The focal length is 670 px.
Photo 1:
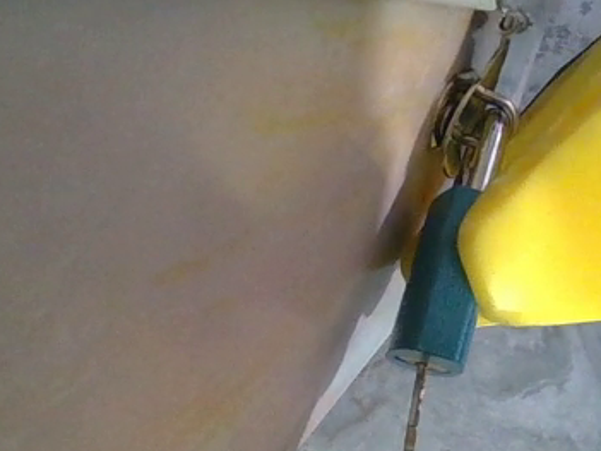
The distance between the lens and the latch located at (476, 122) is 10.7cm.
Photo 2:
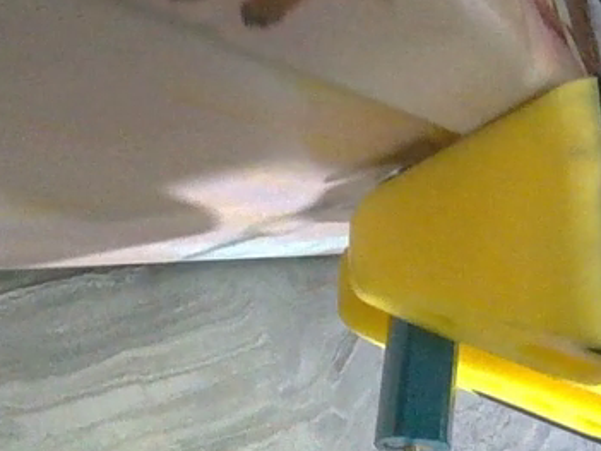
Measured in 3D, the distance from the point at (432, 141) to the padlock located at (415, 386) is 3.6cm.
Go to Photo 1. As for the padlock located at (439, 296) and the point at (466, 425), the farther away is the point at (466, 425).
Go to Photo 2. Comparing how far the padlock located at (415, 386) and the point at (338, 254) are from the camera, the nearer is the padlock located at (415, 386).
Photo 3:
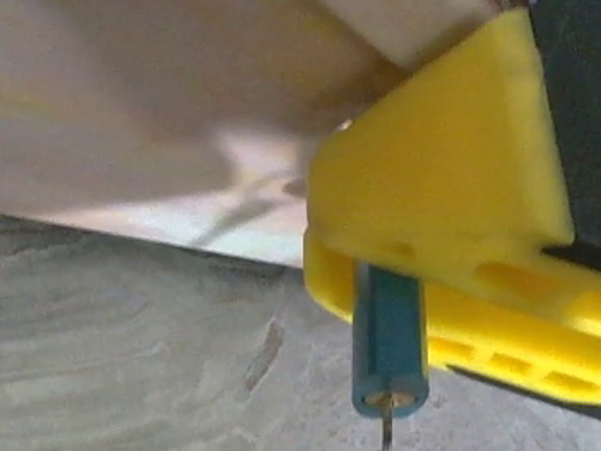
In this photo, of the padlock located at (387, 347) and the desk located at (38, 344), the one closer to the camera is the padlock.
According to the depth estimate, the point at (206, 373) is 15.6cm from the camera.
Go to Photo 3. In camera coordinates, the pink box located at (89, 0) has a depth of 8.0cm.
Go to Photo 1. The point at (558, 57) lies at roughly 64.4cm from the camera.
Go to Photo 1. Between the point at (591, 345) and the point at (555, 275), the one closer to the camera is the point at (555, 275).
